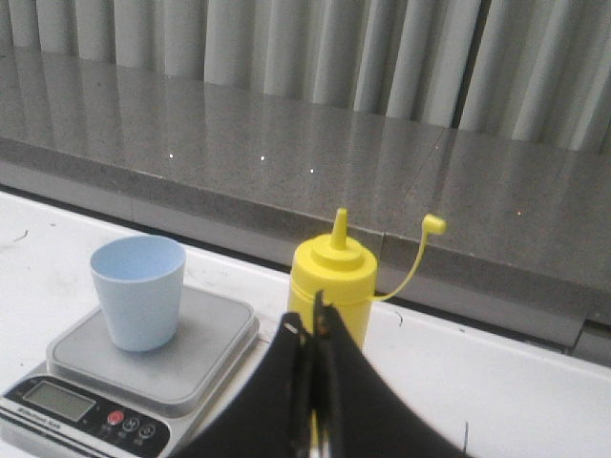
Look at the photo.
dist the seasoning bottle at (335, 277) to the surface at (41, 408): 25 centimetres
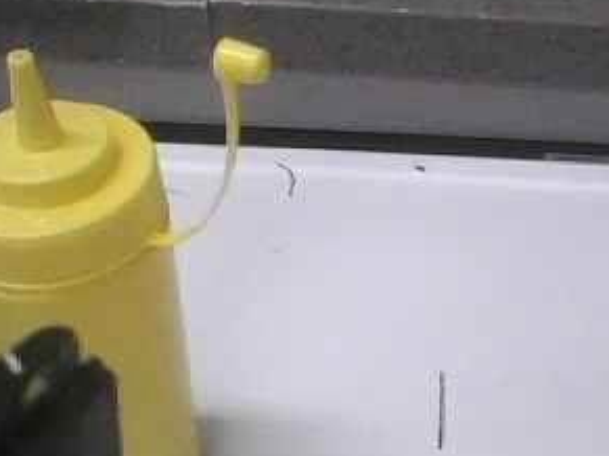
dist the surface at (42, 187) to the bottle at (72, 264): 2 centimetres
